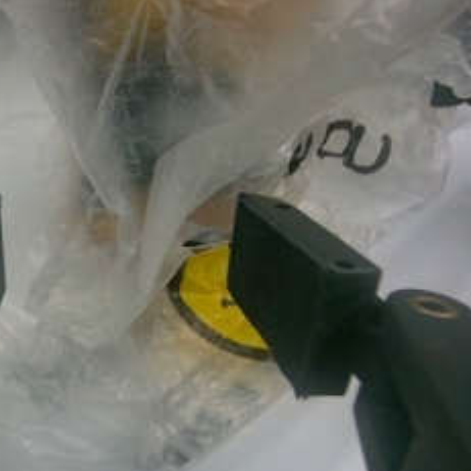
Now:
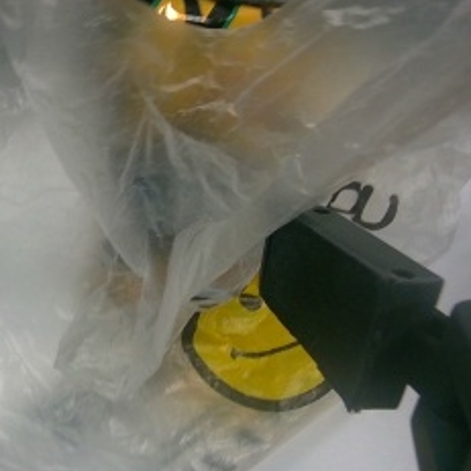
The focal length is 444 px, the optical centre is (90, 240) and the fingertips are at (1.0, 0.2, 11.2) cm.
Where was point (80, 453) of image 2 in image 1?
[61, 410]
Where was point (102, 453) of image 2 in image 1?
[86, 408]
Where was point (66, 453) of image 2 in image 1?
[45, 412]
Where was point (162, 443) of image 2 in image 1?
[151, 397]
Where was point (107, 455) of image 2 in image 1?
[91, 410]
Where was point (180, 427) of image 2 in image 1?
[170, 380]
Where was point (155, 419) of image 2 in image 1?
[143, 370]
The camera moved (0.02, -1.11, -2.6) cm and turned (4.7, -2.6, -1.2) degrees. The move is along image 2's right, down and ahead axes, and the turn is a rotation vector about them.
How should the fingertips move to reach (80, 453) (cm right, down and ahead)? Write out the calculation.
Same point in image 1: (61, 410)
Lens distortion: small
Corrected for the turn = (61, 410) rotated by (-4.7, 2.6, 1.2) degrees = (76, 452)
Parallax in x = 76 − 80 = -4 px, too small to triangulate
Estimated depth ≈ 21.0 cm
Right of the camera = (x − centre x) × depth ÷ focal length = (80 − 90) × 21.0 ÷ 444 = -0.5 cm
Down from the camera = (y − centre y) × depth ÷ focal length = (453 − 240) × 21.0 ÷ 444 = 10.1 cm
From the fingertips = (right, down, depth) − fingertips = (-0.5, 10.1, 21.0) − (1.0, 0.2, 11.2) = (-1.5, 9.9, 9.8) cm
Is that point where the fingertips would close? no
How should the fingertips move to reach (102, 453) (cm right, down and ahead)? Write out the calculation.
Same point in image 1: (86, 408)
Lens distortion: small
Corrected for the turn = (86, 408) rotated by (-4.7, 2.6, 1.2) degrees = (102, 451)
Parallax in y = 451 − 453 = -2 px, too small to triangulate
Estimated depth ≈ 21.1 cm
Right of the camera = (x − centre x) × depth ÷ focal length = (102 − 90) × 21.1 ÷ 444 = 0.6 cm
Down from the camera = (y − centre y) × depth ÷ focal length = (453 − 240) × 21.1 ÷ 444 = 10.1 cm
From the fingertips = (right, down, depth) − fingertips = (0.6, 10.1, 21.1) − (1.0, 0.2, 11.2) = (-0.4, 9.9, 9.9) cm
Is that point where the fingertips would close? no
